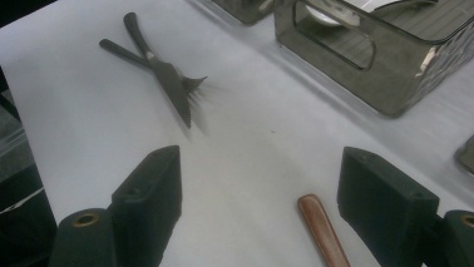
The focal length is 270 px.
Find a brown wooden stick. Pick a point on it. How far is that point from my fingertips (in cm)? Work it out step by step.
Where the fingertips would meet: at (256, 166), depth ≈ 11.2 cm
Brown wooden stick: at (319, 225), depth ≈ 18.2 cm
Forward = object depth - fingertip depth = 18.2 - 11.2 = 7.0 cm
Right of the fingertips ≈ 4.8 cm
Down from the fingertips ≈ 4.5 cm
Straight-line distance = √(forward² + right² + down²) = √(7.0² + 4.8² + 4.5²) = 9.6 cm
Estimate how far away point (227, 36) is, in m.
0.308
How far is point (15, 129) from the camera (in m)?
1.307
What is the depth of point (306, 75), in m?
0.259
